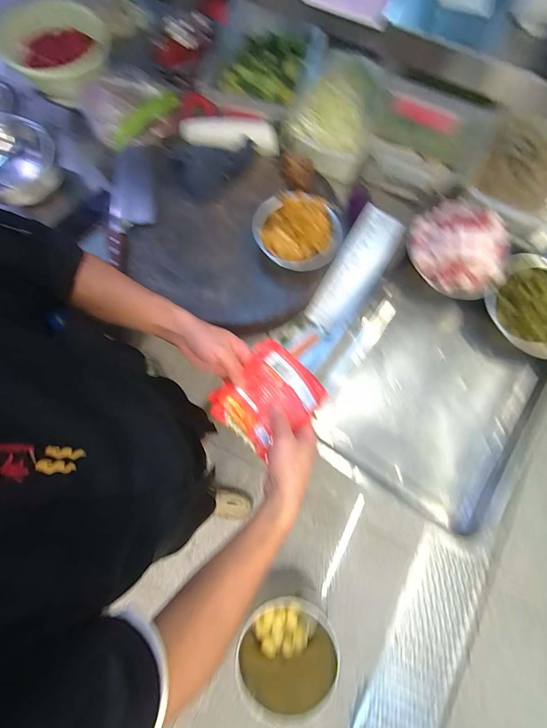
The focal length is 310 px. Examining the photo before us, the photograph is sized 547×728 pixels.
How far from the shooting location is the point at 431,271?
637 mm

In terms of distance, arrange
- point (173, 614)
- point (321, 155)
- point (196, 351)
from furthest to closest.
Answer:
point (321, 155) → point (196, 351) → point (173, 614)

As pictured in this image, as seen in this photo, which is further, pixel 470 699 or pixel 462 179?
pixel 470 699

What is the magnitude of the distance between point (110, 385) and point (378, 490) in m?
0.485

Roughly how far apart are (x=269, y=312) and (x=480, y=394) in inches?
18.04

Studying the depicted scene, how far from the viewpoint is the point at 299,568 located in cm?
135.7

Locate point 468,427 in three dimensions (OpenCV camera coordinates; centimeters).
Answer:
(38.7, 12.6, 61.2)

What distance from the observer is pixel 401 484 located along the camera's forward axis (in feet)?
1.859

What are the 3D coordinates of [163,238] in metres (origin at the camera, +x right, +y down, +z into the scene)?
(-0.226, -0.257, 0.635)

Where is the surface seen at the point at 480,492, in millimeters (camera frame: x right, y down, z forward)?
(384, 239, 572)

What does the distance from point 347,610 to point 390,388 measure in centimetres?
132.6

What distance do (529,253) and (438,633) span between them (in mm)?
1503

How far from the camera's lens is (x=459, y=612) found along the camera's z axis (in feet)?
4.225

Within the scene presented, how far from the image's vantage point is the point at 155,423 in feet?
1.389

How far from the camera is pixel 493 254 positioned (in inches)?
22.68

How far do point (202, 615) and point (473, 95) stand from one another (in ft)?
2.680

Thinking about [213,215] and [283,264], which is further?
[213,215]

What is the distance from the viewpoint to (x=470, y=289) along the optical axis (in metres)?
0.621

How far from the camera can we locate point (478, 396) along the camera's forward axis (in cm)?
62.4

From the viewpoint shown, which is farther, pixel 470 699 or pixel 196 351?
pixel 470 699

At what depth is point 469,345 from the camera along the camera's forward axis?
0.642 m

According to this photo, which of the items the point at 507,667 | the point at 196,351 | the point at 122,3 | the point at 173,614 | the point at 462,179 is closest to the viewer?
the point at 173,614

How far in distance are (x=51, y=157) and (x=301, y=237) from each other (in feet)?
2.111
